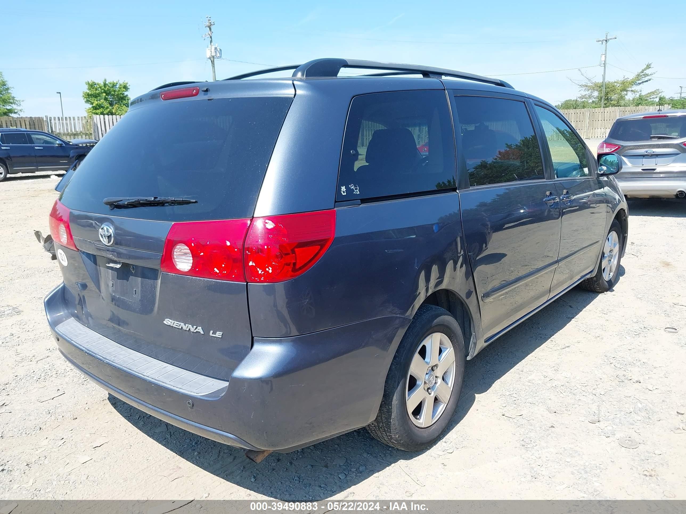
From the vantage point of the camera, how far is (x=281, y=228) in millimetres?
2037

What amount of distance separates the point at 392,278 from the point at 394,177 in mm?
518

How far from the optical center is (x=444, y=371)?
2.88m

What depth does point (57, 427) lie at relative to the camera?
3.05m

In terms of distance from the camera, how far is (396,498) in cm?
246

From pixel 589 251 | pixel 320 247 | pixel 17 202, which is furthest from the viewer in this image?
pixel 17 202

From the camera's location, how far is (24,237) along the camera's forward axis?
8062mm

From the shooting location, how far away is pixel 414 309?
2.50 m

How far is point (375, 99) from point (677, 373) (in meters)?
2.82

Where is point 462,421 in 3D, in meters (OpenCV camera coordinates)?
(0.70, 0.96, 3.10)

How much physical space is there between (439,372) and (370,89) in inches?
59.4

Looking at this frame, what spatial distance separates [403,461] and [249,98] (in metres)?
1.95

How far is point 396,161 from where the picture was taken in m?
2.60

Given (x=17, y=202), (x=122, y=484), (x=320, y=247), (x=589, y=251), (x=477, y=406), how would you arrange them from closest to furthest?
(x=320, y=247) → (x=122, y=484) → (x=477, y=406) → (x=589, y=251) → (x=17, y=202)

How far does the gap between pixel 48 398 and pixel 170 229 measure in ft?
6.31

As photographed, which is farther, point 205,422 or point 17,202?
point 17,202

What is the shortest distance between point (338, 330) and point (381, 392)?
1.45 ft

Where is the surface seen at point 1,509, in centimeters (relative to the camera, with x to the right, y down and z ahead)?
(-155, 115, 240)

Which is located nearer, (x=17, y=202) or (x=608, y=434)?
(x=608, y=434)

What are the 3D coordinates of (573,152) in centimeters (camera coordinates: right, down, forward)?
(197, -89, 452)

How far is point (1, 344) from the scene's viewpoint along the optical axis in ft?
13.5

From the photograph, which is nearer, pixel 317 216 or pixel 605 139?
pixel 317 216

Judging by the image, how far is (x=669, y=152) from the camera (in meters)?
8.67
